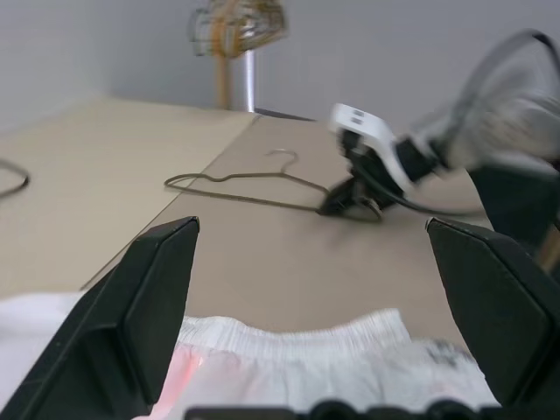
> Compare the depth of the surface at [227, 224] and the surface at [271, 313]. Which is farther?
The surface at [227, 224].
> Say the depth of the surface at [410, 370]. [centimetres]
~22.1 centimeters.
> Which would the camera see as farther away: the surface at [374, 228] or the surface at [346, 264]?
The surface at [374, 228].
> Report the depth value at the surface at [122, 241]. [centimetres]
~34.7 centimeters.
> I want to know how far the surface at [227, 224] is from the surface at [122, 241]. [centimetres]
~11.0 centimeters.
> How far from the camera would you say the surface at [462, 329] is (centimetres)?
~8.5 centimeters.
